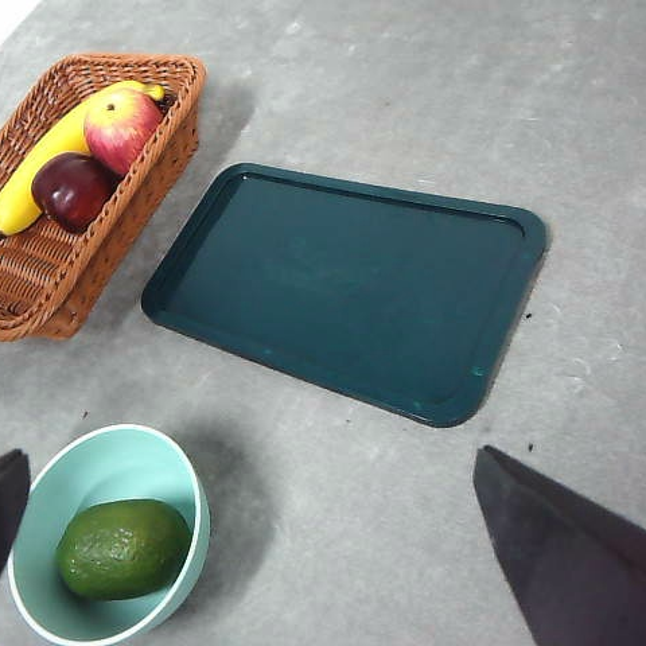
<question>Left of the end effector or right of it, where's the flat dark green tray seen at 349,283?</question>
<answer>That's right.</answer>
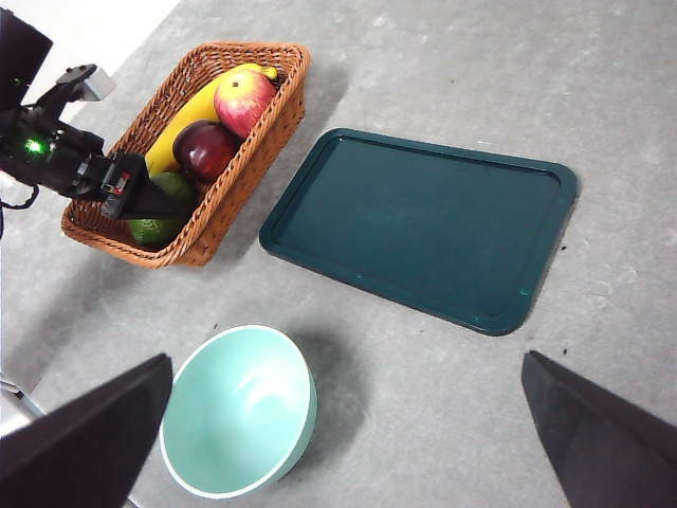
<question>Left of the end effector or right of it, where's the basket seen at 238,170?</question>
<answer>That's left.</answer>
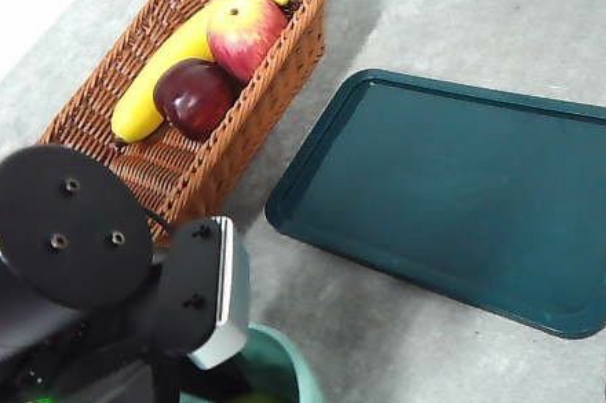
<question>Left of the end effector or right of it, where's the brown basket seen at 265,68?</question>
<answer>That's left.</answer>
